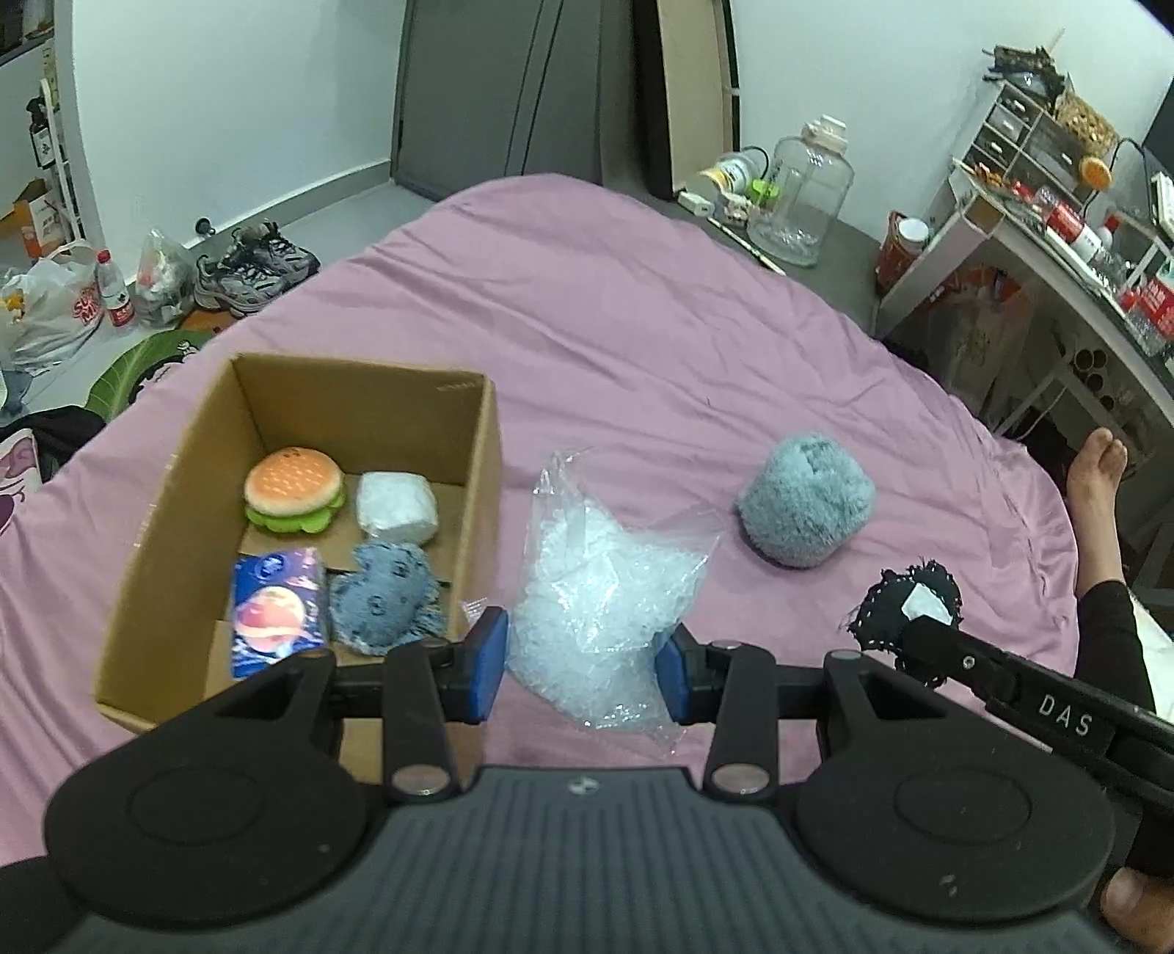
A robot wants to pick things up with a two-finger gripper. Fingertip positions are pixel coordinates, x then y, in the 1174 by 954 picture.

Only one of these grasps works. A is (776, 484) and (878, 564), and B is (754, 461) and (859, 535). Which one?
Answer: B

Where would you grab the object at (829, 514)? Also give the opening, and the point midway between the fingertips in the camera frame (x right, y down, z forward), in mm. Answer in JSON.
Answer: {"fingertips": [[760, 454], [855, 546]], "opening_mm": 90, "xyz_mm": [151, 6, 340]}

